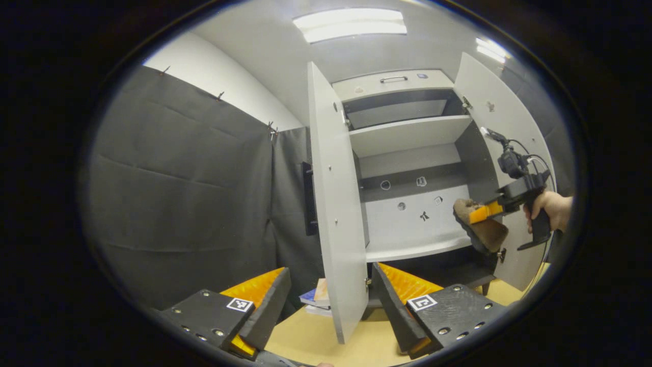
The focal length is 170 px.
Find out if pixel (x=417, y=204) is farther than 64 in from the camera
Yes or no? no
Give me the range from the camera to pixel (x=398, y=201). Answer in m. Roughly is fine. 0.70 m
